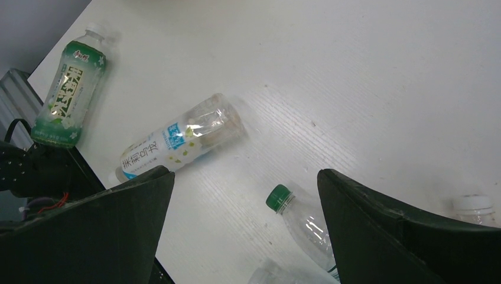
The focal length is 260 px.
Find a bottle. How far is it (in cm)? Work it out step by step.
Pixel: (56, 130)
Opposite edges: (51, 145), (96, 24)
Apparent span = √((96 - 51)² + (145 - 24)²) = 129 px
True span ≈ 21.7 cm
Distance = focal length × true span / apparent span = 260 × 21.7 / 129 = 43.7 cm
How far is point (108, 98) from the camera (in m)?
0.452
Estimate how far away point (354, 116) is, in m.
0.333
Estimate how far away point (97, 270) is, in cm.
7.6
